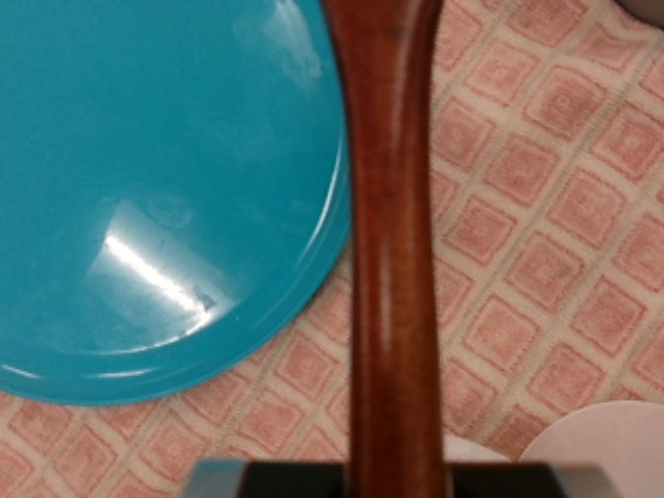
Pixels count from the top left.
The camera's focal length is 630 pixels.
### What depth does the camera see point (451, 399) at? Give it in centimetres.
18.5

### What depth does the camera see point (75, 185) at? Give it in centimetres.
19.8

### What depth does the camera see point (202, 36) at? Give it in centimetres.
19.4

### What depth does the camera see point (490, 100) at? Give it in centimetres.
18.9

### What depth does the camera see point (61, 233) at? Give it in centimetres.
19.9

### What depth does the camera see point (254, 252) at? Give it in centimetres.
19.3

